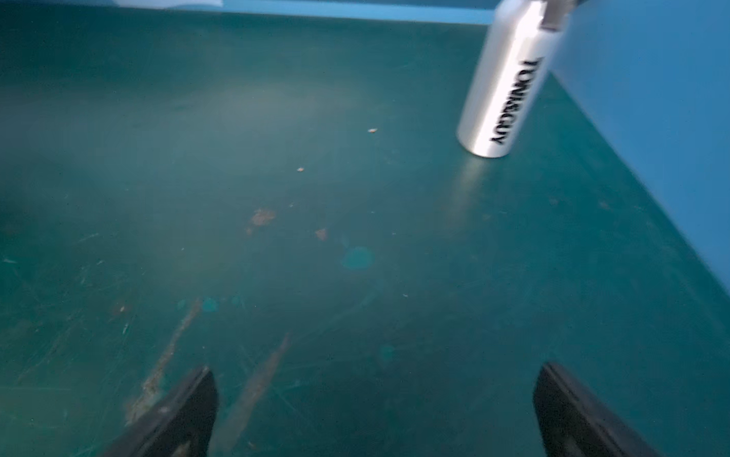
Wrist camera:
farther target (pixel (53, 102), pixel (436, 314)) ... pixel (53, 102)
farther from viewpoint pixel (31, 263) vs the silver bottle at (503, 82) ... silver bottle at (503, 82)
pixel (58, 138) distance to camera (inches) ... 10.3
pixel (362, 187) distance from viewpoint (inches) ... 10.4
